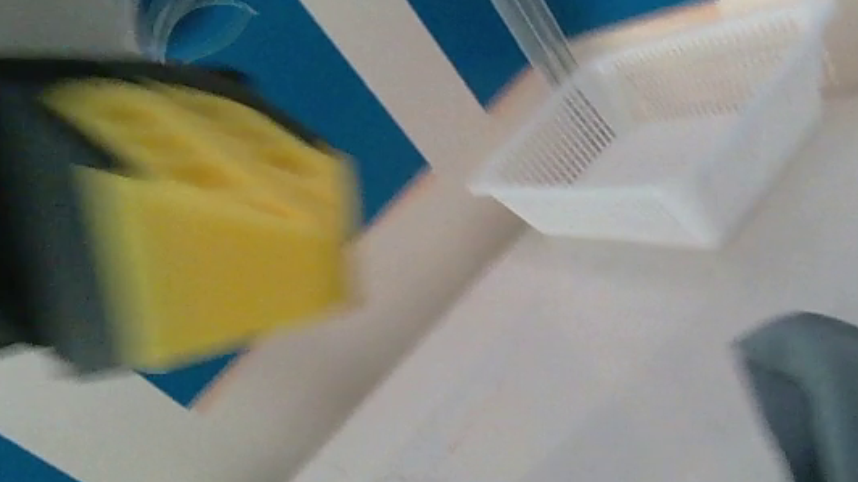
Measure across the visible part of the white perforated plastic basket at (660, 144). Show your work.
Real size: about 34.5 cm
Edge pixels: (481, 194), (820, 108)
Size in the image = sqrt((820 - 481)^2 + (194 - 108)^2) = 350 px
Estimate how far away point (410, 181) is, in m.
0.79
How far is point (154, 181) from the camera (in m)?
0.10
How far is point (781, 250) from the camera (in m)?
0.52
